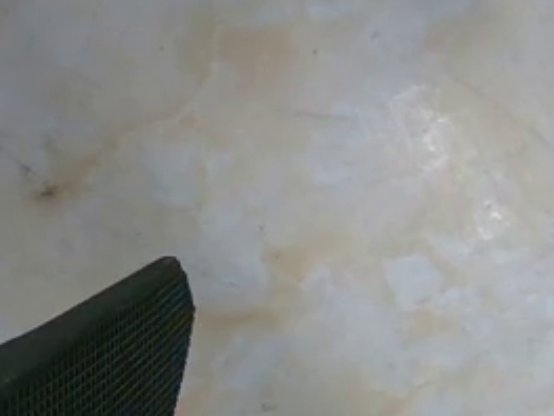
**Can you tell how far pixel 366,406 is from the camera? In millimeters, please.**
261 millimeters

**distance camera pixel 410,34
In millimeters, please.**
217 millimeters

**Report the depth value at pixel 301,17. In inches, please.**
8.5 inches

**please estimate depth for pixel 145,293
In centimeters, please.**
13.4 centimeters

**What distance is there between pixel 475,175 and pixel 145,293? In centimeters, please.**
12.4 centimeters

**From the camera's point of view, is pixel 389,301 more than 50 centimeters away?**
nope

